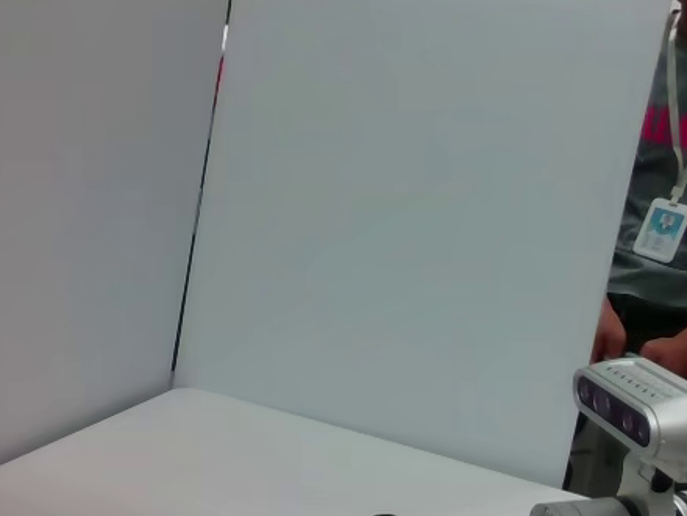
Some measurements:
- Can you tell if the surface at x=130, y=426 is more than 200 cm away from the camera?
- Nope.
